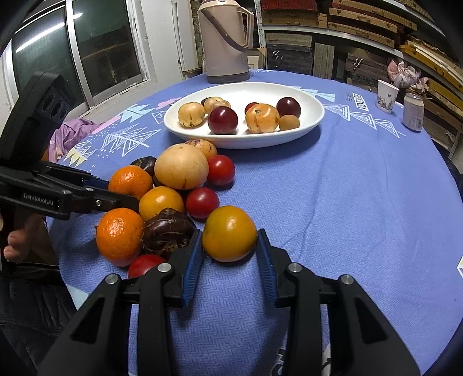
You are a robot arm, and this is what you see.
Compared with the tall thermos at <224, 43>, the yellow-orange fruit at <229, 234> is, in distance from the camera, closer.
Along the image's vertical axis, the yellow-orange fruit at <229, 234> is displaced from the tall thermos at <224, 43> in this direction: down.
